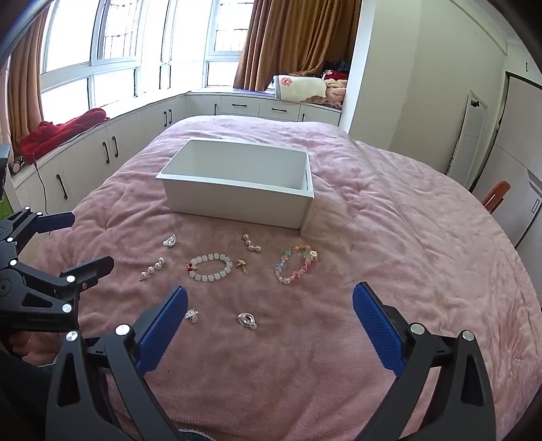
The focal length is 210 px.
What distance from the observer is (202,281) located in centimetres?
30.4

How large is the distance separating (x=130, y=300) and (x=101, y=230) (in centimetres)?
19.5

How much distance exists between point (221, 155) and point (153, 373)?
46.5 cm

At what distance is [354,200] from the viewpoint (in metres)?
0.472

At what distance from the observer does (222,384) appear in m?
0.199

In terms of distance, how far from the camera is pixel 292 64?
1711mm

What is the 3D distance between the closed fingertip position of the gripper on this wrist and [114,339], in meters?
0.097

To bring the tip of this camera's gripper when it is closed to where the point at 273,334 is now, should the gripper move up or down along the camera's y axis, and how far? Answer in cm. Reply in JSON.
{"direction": "down", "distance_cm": 11.3}

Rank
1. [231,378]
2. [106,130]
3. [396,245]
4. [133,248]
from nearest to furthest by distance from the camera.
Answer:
[231,378]
[133,248]
[396,245]
[106,130]

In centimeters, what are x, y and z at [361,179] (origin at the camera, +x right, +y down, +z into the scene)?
(24.5, -12.5, 51.8)

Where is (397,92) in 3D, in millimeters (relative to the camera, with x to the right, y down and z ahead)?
(948, -1002, 1109)

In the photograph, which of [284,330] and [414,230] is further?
[414,230]

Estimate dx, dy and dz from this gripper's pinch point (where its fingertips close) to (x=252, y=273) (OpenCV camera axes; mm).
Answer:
(-31, 40, 200)

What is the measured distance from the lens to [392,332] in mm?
68

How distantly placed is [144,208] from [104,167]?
32.44 inches

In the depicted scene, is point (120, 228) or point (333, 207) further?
point (333, 207)

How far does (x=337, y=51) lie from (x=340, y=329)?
240.1 centimetres

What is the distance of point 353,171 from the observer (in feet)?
1.792

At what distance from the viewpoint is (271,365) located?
0.745ft

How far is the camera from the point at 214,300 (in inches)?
11.22

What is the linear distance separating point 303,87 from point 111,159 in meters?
1.534

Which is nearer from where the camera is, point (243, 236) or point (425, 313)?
point (425, 313)

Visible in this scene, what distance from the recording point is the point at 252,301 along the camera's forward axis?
293 mm

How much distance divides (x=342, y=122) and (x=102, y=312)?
1.901 meters

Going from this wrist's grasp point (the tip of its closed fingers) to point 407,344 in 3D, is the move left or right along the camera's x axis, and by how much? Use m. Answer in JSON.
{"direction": "right", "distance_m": 0.053}

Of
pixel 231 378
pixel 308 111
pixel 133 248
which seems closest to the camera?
pixel 231 378

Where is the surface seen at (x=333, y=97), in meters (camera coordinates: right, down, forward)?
(0.552, -1.133, 1.529)
